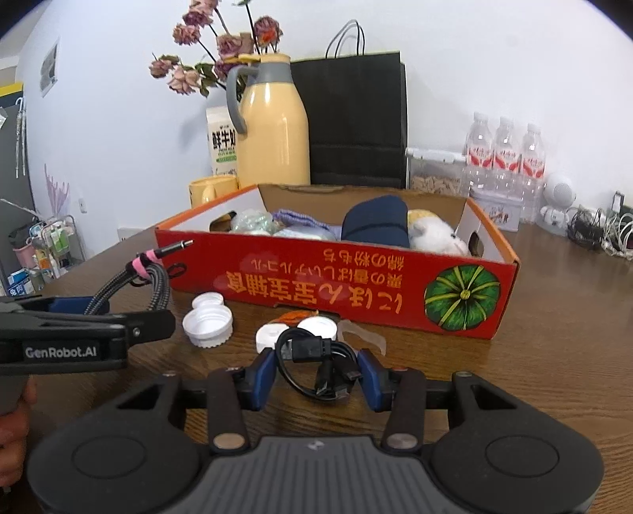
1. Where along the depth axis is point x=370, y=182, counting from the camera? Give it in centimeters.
Point x=370, y=182 sits about 55.8 centimeters away.
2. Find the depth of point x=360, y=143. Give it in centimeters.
Point x=360, y=143 sits about 53.2 centimeters away.
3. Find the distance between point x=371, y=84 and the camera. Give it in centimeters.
About 46.2 centimeters.
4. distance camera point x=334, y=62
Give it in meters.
Roughly 0.473 meters.
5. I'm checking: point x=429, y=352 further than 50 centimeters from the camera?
nope
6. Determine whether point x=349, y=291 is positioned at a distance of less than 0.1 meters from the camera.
nope
